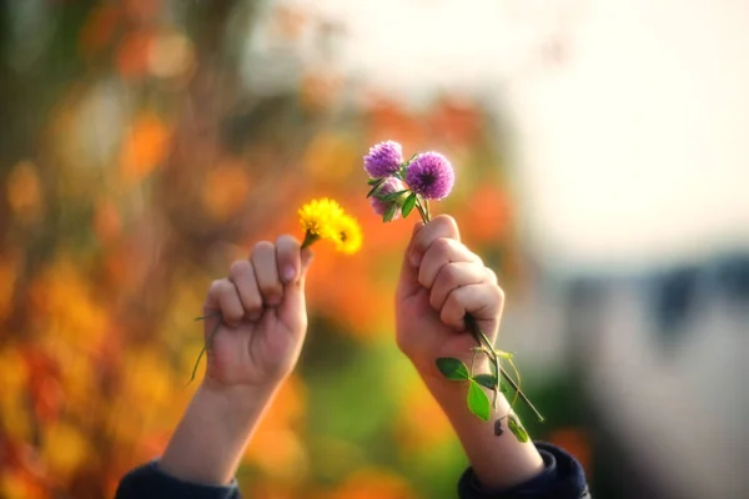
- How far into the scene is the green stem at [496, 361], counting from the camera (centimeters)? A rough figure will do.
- 69 centimeters
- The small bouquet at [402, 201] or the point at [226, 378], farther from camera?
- the point at [226, 378]
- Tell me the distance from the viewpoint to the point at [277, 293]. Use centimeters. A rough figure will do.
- 80 centimeters
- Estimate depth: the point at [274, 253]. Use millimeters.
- 792 millimeters
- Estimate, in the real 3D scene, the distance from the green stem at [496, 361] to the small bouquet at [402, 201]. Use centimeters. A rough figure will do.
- 12 centimeters
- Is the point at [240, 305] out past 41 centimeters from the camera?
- yep
